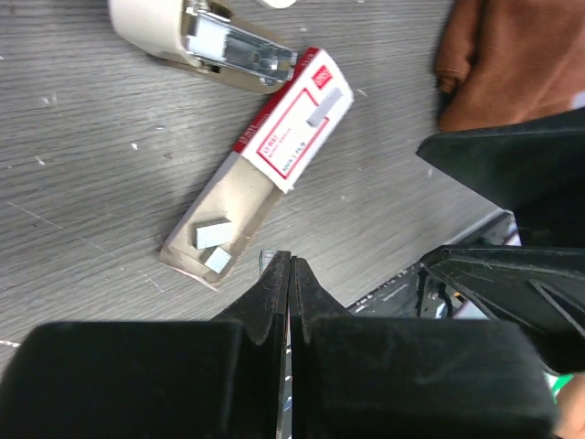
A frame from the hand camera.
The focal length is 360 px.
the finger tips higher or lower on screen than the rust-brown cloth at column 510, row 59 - lower
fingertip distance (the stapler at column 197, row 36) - 9.3 cm
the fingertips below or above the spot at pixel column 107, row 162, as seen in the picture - below
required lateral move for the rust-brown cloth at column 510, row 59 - right
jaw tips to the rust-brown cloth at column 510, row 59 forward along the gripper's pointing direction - 17.3 cm
